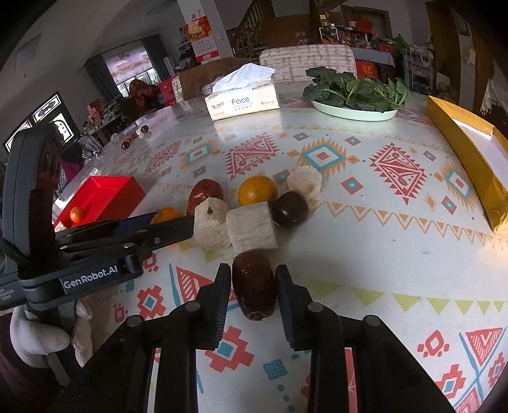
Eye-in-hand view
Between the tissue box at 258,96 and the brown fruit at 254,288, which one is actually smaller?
brown fruit

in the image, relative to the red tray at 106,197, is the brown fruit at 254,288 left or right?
right

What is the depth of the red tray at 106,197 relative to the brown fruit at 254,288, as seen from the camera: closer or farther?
farther

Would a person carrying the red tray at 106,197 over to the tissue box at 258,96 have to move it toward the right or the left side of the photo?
right

